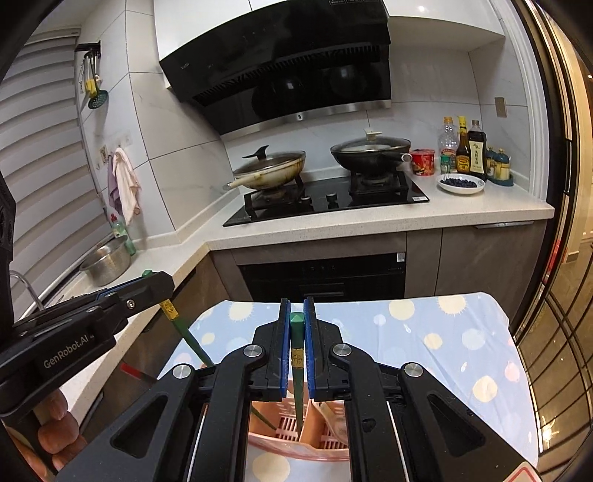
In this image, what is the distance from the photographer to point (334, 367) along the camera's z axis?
74 millimetres

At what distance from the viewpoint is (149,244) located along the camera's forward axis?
86.6cm

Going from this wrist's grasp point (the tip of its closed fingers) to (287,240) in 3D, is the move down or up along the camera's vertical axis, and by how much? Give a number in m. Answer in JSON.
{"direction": "up", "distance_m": 0.064}

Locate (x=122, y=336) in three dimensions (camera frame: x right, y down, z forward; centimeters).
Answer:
(-42.5, 21.2, 40.6)

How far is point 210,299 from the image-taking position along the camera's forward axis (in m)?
0.79

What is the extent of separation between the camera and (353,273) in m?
0.74

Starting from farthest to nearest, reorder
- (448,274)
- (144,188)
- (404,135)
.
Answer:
1. (404,135)
2. (144,188)
3. (448,274)

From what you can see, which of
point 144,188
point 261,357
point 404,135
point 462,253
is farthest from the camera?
point 404,135

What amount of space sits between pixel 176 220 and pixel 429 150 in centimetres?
114.5

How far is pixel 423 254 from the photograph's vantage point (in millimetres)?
649

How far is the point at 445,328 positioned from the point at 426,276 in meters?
0.40

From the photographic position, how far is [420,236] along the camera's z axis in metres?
0.62

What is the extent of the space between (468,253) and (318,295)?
0.56 metres

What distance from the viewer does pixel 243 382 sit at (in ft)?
0.21

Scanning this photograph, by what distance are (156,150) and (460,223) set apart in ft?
3.51

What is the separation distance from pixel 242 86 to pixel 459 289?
1.21 metres

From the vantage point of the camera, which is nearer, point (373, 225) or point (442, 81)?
point (373, 225)

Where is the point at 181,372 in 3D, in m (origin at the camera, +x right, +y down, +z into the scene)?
(-0.040, 0.042, 0.063)

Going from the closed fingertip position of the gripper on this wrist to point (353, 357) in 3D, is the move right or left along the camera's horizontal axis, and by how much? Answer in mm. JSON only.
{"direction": "right", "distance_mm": 19}

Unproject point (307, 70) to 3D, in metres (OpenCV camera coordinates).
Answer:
(0.040, -0.750, 0.752)

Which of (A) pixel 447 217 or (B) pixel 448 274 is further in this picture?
(B) pixel 448 274

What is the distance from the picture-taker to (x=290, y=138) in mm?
1085

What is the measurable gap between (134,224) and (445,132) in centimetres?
151.6

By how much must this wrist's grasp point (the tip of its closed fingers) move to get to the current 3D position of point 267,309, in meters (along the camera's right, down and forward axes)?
(-0.065, 0.091, 0.345)

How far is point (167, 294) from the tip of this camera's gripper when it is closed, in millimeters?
86

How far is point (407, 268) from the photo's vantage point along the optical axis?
0.69 metres

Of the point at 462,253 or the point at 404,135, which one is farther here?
the point at 404,135
